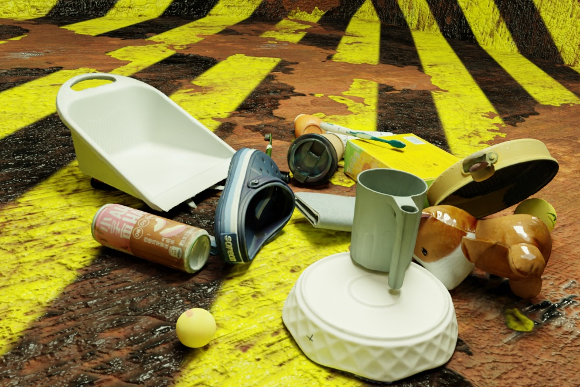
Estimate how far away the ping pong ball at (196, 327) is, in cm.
55.5
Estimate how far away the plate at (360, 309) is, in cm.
62.1
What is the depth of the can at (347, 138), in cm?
109.9
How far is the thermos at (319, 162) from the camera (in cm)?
99.5
